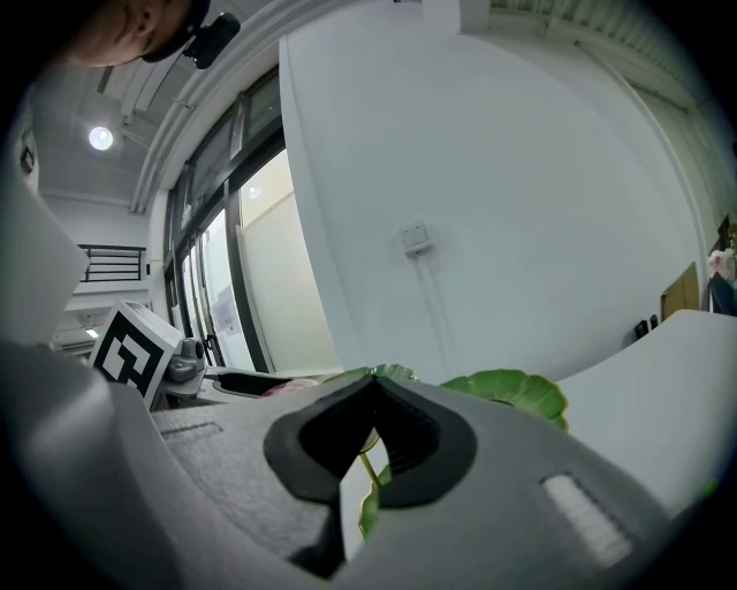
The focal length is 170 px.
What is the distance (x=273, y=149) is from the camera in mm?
1077

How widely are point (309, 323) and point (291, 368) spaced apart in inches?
16.10

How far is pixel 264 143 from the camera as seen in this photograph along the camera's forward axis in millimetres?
1017

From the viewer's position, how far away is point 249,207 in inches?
48.10

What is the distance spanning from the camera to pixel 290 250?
1051mm

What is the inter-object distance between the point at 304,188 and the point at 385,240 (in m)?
0.397

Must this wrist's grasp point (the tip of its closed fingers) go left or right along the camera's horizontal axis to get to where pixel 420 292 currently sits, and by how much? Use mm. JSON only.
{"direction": "right", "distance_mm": 152}

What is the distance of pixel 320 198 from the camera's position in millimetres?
600

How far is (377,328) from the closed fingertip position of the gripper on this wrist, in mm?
458

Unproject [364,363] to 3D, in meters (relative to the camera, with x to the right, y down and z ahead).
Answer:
(-0.029, 0.243, 0.560)

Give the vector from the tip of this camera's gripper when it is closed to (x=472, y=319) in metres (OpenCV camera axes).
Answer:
(0.300, 0.031, 0.362)

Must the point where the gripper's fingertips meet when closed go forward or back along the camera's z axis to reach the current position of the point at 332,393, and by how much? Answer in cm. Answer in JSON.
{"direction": "back", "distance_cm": 2.7}

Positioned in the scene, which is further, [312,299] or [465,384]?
[312,299]

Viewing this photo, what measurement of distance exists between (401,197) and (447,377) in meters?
0.592

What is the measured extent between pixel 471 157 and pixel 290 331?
1.292m

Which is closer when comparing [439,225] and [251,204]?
[439,225]

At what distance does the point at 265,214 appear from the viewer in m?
1.138

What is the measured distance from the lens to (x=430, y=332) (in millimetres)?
509

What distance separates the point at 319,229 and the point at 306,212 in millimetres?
97

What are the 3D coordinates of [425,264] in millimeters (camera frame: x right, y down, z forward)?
(158, -81, 507)

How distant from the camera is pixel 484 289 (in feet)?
1.495

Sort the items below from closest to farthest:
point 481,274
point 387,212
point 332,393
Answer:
point 332,393 → point 481,274 → point 387,212

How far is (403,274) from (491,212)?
33.1cm

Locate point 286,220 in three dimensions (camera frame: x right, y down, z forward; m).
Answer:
(-0.588, -0.479, 1.061)

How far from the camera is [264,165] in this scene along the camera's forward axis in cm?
117.0

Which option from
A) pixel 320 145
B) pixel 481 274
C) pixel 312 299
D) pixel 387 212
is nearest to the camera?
pixel 481 274

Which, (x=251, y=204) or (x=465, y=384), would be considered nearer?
(x=465, y=384)
